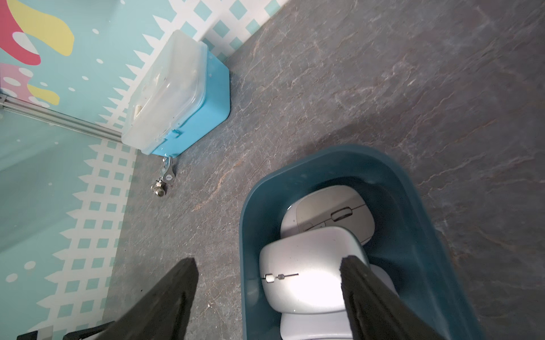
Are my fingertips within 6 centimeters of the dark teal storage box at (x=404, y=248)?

Nope.

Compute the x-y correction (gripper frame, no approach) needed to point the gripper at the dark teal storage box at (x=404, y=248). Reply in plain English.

The in-plane displacement from the gripper axis to the dark teal storage box at (x=404, y=248) amounts to 4.5 inches right and 1.8 inches down.

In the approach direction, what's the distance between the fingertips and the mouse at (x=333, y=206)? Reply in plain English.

The along-axis distance from the fingertips to the mouse at (x=333, y=206) works out to 3.4 inches.

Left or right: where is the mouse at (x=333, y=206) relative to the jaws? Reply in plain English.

Aligning the TCP with the mouse at (x=333, y=206) requires a shift to the right.

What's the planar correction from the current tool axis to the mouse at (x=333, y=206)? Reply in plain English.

To line the gripper up with the mouse at (x=333, y=206) in its own frame, it should move 2.4 inches right and 1.1 inches down.

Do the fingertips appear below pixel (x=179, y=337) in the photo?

Nope.

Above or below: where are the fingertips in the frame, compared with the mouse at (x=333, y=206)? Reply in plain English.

The fingertips appear below the mouse at (x=333, y=206) in the frame.

